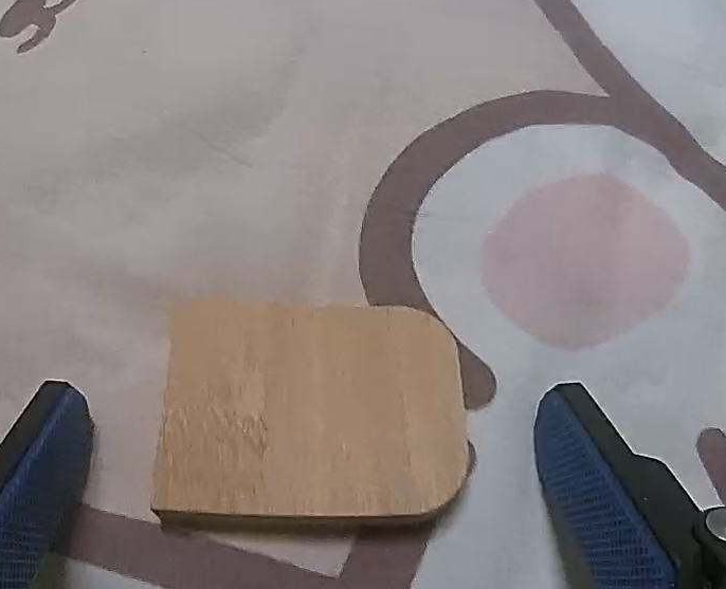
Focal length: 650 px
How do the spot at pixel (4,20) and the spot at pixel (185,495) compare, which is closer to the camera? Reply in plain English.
The spot at pixel (185,495) is closest.
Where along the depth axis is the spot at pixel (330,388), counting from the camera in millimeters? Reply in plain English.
Depth: 116mm.
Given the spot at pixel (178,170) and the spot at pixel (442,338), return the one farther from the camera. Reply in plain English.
That would be the spot at pixel (178,170).
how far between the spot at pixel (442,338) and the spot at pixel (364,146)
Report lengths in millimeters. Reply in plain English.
It comes to 54mm.
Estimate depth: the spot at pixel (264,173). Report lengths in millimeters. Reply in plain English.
148mm.
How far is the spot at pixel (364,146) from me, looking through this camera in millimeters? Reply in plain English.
Depth: 151mm.
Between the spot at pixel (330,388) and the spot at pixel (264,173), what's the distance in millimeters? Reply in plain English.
Just about 57mm.
